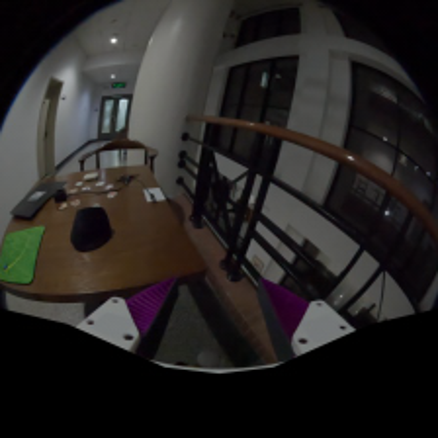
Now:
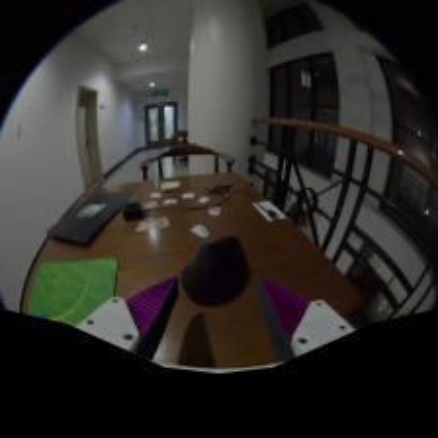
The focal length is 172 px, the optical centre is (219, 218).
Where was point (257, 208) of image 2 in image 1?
[144, 192]
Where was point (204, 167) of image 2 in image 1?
[139, 160]
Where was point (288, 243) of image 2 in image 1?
[153, 217]
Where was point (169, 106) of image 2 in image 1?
[124, 99]
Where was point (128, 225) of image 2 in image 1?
[55, 205]
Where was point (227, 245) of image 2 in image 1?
[92, 211]
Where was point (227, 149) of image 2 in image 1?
[158, 144]
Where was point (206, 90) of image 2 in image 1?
[149, 88]
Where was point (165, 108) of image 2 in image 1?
[120, 100]
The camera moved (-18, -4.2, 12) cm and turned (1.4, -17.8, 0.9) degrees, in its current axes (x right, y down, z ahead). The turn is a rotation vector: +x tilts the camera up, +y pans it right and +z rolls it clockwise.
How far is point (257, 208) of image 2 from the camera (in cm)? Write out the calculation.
Same point in image 1: (144, 192)
Lens distortion: too large to triangulate
Estimated depth ≈ 47.2 cm
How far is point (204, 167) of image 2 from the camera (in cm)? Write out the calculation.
Same point in image 1: (139, 160)
Lens distortion: too large to triangulate
Estimated depth ≈ 175.5 cm
